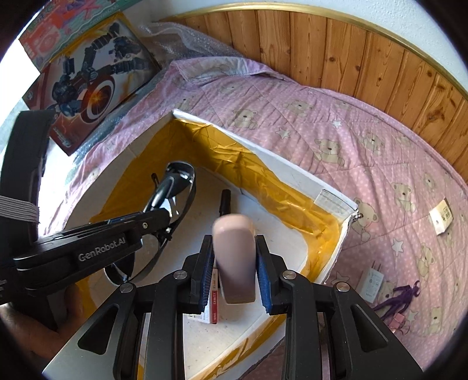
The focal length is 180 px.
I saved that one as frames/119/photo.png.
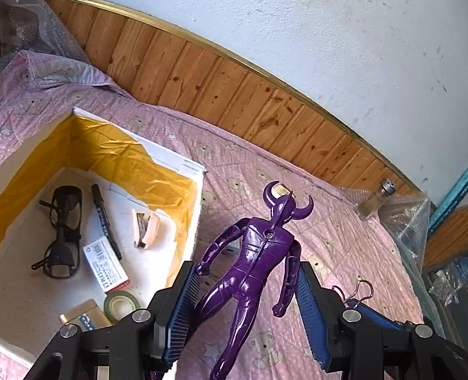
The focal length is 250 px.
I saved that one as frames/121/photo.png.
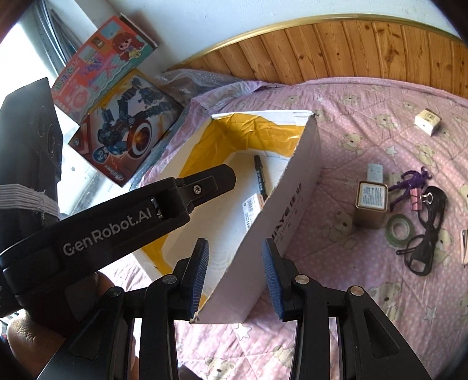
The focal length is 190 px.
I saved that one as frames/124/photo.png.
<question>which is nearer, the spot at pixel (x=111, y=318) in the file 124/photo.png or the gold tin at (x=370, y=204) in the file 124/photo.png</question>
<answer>the spot at pixel (x=111, y=318) in the file 124/photo.png</answer>
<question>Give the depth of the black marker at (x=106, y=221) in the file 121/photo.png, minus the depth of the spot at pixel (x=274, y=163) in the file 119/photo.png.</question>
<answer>184 millimetres</answer>
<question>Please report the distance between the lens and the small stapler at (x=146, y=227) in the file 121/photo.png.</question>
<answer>357 millimetres</answer>
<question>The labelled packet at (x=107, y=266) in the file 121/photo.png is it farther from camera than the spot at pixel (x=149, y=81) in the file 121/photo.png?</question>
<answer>no</answer>
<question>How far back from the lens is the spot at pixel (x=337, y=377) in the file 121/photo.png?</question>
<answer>325 millimetres</answer>
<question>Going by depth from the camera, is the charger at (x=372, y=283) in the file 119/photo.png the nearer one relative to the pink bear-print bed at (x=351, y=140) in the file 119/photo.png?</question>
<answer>yes</answer>
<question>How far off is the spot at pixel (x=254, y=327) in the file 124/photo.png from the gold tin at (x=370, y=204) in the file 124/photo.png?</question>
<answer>230 millimetres</answer>
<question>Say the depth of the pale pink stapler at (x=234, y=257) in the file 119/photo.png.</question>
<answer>92 millimetres</answer>
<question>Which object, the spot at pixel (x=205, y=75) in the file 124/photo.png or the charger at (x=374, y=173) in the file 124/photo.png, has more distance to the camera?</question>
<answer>the spot at pixel (x=205, y=75) in the file 124/photo.png</answer>
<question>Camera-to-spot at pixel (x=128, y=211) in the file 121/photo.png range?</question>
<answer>383 millimetres</answer>
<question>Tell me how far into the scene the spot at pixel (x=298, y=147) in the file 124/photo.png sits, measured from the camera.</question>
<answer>212 millimetres</answer>
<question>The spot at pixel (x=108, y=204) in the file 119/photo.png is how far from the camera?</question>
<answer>195 millimetres</answer>
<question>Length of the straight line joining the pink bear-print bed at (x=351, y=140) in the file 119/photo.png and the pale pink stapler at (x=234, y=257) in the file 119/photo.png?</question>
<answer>327 millimetres</answer>
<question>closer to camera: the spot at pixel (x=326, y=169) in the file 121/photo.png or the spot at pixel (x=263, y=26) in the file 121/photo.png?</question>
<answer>the spot at pixel (x=263, y=26) in the file 121/photo.png</answer>
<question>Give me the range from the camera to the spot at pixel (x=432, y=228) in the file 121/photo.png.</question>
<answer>998 millimetres</answer>
